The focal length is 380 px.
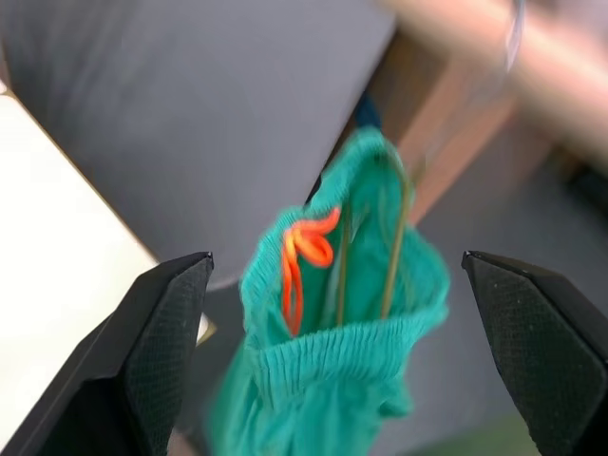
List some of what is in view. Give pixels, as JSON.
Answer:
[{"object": "thin wire hanger", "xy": [397, 245]}, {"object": "green shorts", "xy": [332, 351]}, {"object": "orange drawstring", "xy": [300, 251]}]

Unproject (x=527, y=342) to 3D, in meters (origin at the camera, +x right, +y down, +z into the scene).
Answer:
(0.050, 0.025, 0.082)

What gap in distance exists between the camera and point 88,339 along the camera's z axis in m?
0.067

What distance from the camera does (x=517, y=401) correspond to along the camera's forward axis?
0.269 feet

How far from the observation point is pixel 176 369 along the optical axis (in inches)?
3.11

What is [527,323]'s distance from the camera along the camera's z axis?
81 millimetres

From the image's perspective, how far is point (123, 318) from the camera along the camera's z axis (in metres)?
0.070

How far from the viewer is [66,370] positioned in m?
0.063

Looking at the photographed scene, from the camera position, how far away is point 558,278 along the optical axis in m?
0.080

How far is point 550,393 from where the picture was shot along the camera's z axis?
0.076 metres

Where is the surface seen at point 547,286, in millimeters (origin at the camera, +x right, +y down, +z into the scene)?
(50, 12, 76)
